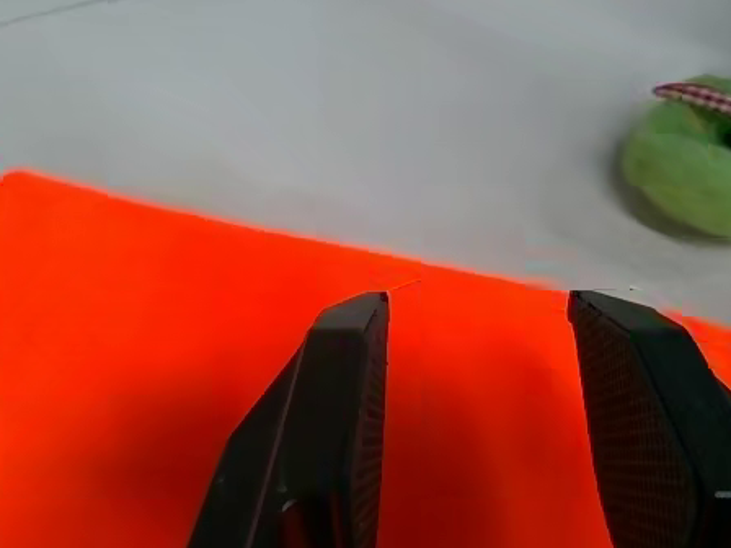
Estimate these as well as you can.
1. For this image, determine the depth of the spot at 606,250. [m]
About 0.190 m.
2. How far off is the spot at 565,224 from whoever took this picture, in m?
The depth is 0.196 m.
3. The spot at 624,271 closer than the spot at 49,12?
yep
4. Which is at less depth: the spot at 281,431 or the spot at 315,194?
The closer one is the spot at 281,431.
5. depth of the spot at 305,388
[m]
Its depth is about 0.071 m.
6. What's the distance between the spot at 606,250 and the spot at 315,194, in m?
Roughly 0.089 m.
